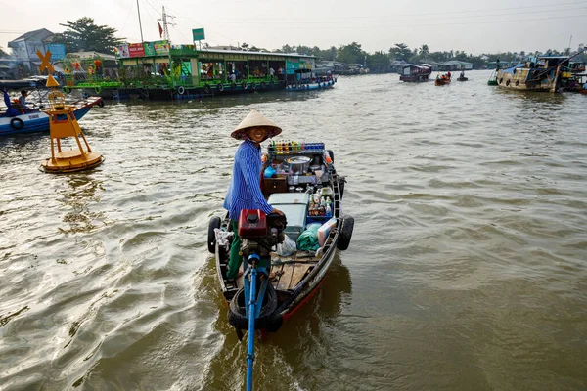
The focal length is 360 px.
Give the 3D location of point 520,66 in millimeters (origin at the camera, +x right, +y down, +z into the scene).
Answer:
(24926, -14098, 39031)

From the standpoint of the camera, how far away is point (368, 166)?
12461 mm

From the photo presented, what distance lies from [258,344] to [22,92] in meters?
19.0

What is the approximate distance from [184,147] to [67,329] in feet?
38.0

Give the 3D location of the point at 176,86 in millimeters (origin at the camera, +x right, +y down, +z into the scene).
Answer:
(-11099, -10356, 33812)

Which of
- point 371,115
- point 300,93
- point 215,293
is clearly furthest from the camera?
point 300,93

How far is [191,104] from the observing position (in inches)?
1257

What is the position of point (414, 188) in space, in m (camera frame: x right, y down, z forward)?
(3.43, -0.21, 10.12)

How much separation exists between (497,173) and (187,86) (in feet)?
99.0

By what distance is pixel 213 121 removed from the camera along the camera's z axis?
22.7 meters

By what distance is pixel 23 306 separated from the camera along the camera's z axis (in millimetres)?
5207

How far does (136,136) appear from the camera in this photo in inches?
712

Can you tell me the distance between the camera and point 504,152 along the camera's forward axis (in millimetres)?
13367

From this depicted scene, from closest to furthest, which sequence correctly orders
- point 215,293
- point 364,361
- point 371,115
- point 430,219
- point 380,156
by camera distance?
1. point 364,361
2. point 215,293
3. point 430,219
4. point 380,156
5. point 371,115

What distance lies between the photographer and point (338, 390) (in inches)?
155

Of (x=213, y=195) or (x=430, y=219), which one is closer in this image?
(x=430, y=219)

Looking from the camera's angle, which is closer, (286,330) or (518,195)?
(286,330)

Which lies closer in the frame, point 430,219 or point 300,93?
point 430,219

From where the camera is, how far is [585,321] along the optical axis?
16.3 feet

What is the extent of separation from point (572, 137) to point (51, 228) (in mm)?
19410

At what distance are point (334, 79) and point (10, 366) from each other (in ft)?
179

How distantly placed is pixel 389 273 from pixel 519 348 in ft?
7.12

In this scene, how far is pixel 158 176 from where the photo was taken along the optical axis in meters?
11.4
